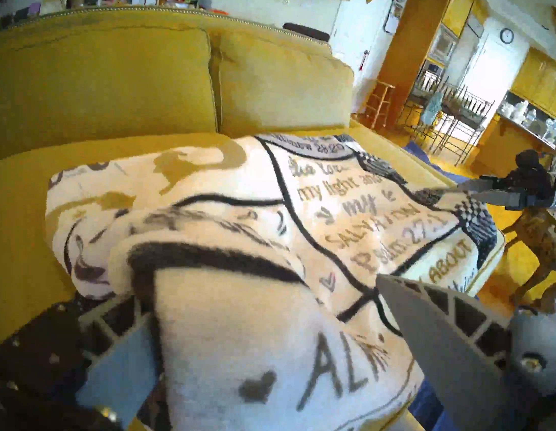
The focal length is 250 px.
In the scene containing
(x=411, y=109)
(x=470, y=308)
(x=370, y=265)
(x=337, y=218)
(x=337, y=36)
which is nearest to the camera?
(x=470, y=308)

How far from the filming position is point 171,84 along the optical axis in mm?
594

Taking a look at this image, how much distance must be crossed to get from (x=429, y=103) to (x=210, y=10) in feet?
8.683

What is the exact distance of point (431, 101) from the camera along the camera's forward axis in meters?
2.728

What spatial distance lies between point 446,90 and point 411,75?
527mm

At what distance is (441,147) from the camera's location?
3.475 m

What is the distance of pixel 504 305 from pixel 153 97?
6.914 ft

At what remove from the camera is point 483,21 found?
3.009 m

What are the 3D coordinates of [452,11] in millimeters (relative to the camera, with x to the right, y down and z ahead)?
(2341, -2776, 2541)

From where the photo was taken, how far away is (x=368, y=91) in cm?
357.9

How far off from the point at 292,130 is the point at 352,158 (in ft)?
1.186

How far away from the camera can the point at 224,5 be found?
185.4cm

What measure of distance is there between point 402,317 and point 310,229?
0.850 ft

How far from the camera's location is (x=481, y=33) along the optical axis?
3144 millimetres

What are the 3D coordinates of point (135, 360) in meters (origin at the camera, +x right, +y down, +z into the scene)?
(-0.043, 0.043, 0.067)

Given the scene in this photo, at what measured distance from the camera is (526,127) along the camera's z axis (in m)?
2.600

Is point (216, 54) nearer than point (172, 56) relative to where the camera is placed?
No

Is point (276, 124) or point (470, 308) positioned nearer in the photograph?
point (470, 308)

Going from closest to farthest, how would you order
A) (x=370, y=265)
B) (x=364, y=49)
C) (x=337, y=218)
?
(x=370, y=265) < (x=337, y=218) < (x=364, y=49)

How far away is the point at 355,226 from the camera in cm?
37.9

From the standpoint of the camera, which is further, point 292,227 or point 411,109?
point 411,109

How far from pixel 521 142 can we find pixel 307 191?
409.0 cm

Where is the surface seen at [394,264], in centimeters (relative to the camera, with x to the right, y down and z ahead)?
(16.0, 6.9, 32.6)
